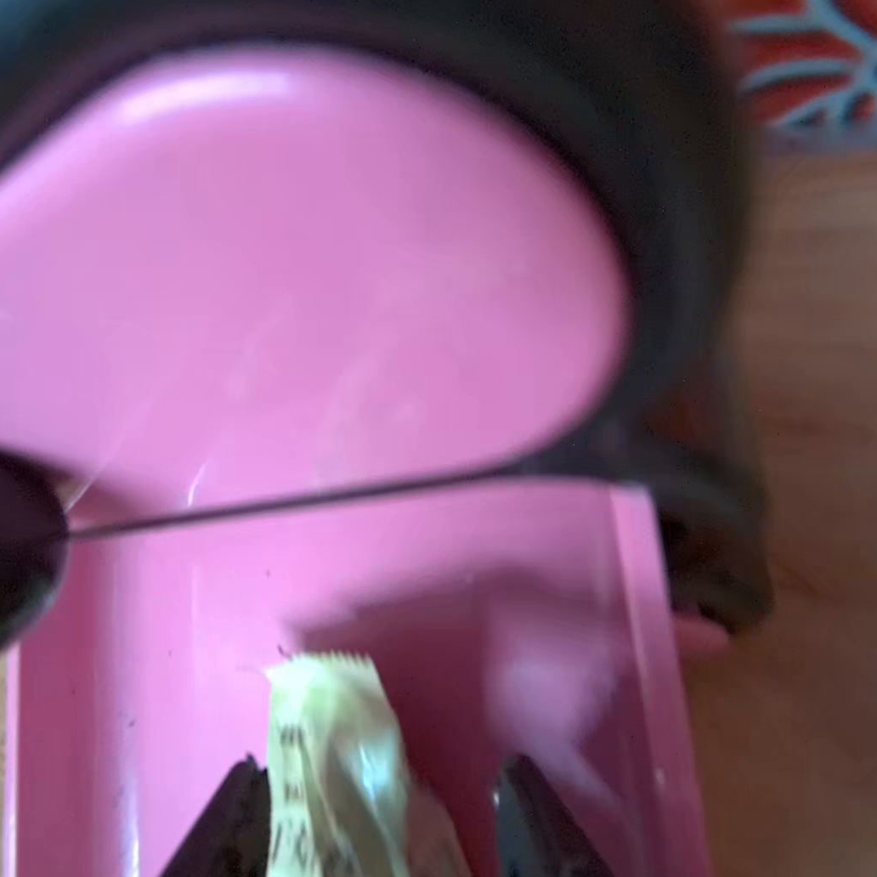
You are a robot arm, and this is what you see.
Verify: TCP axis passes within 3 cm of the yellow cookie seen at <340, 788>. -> yes
